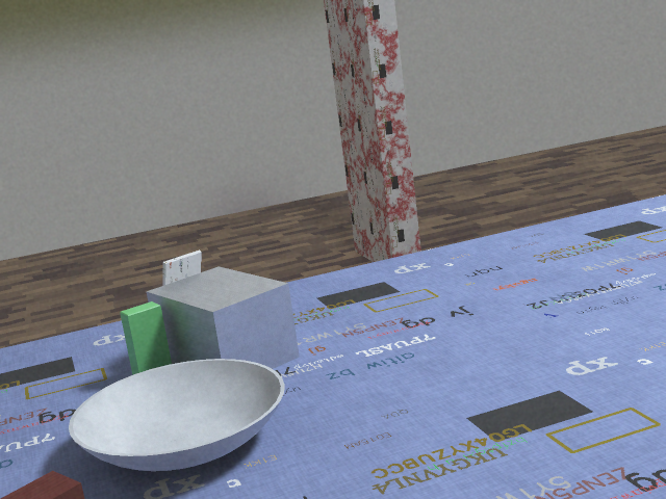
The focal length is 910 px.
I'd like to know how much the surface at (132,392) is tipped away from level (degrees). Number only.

51

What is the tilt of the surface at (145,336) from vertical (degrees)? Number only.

0

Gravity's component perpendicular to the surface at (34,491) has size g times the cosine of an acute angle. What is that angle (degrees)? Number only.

0

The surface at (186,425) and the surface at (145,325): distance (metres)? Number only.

0.126

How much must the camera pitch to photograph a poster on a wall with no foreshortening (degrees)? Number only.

16

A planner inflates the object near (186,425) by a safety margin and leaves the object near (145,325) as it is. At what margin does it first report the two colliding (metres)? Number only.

0.055

